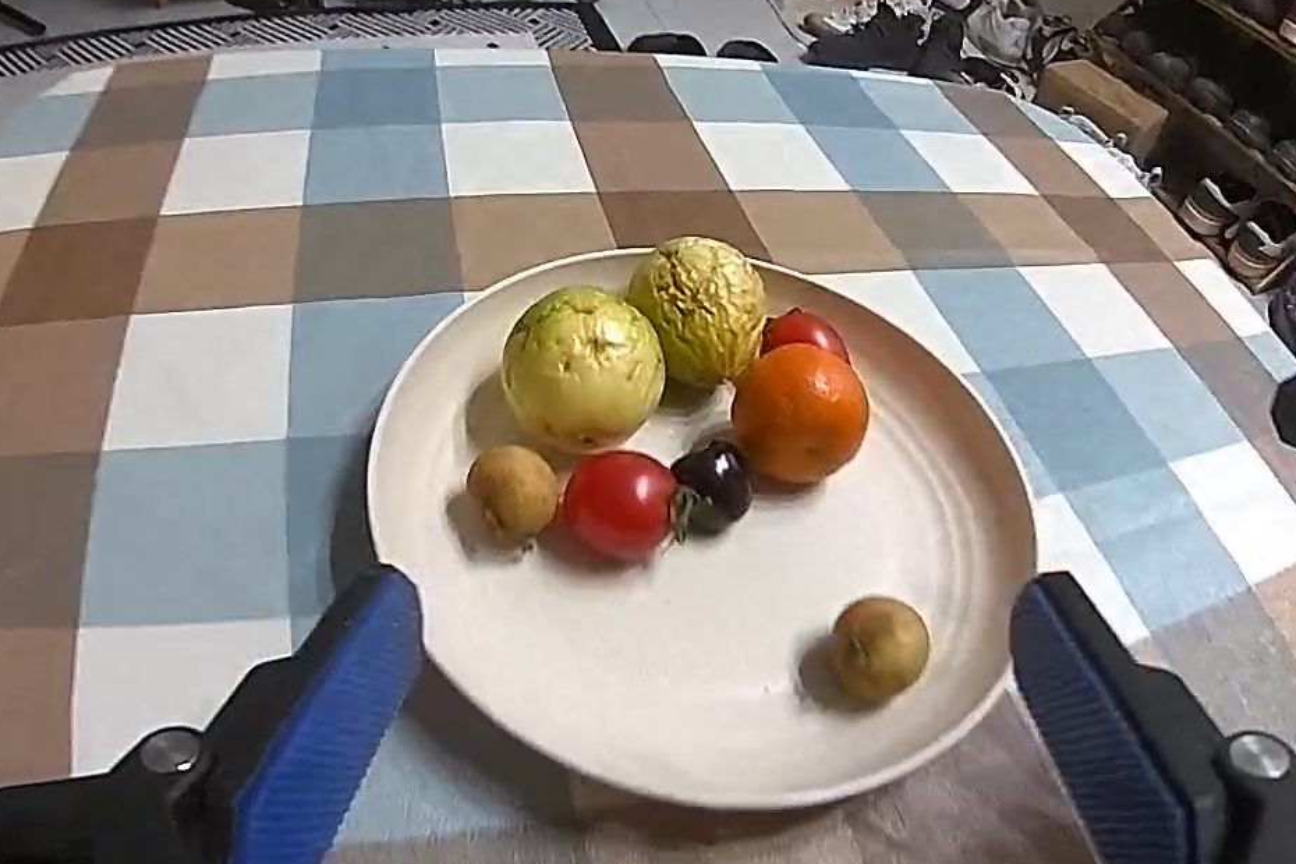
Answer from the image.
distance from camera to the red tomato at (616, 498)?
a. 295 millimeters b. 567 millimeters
a. 295 millimeters
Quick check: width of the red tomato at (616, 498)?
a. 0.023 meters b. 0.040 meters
b. 0.040 meters
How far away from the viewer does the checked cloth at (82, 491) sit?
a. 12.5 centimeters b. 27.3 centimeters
b. 27.3 centimeters
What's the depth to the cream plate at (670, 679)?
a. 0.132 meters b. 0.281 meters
b. 0.281 meters
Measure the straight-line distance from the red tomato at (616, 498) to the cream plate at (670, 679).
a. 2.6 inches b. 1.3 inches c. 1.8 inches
a. 2.6 inches
